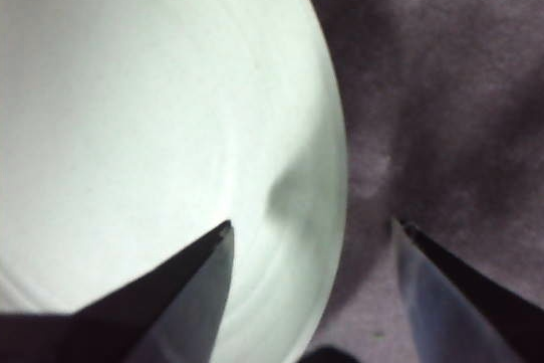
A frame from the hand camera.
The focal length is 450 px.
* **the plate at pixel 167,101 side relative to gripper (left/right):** left
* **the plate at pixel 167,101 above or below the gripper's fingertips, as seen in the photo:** above
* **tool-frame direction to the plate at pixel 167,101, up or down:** up
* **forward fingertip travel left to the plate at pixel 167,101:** 4.1 cm
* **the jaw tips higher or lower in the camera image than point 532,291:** higher
